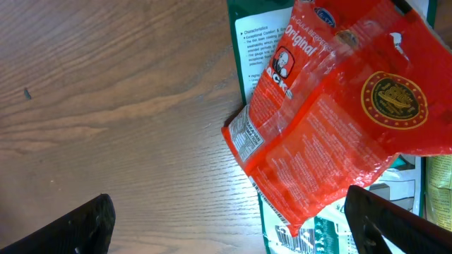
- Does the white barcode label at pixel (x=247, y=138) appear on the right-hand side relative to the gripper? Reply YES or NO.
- YES.
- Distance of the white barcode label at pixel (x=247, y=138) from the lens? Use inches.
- 6.5 inches.
